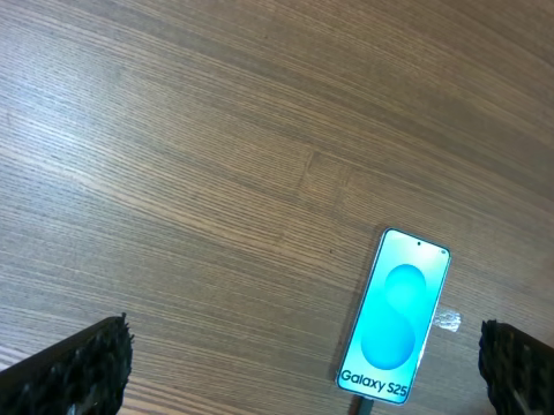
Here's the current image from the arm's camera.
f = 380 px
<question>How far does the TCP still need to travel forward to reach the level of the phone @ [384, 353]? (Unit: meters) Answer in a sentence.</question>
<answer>Counting only the direction the gripper points, the phone @ [384, 353] is ahead of the jaw tips by 0.168 m.</answer>
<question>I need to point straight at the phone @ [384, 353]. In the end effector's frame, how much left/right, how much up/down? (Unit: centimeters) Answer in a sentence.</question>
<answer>In gripper coordinates, pointing the fingers straight at the phone @ [384, 353] calls for a shift of 6.4 cm right and 18.6 cm down.</answer>
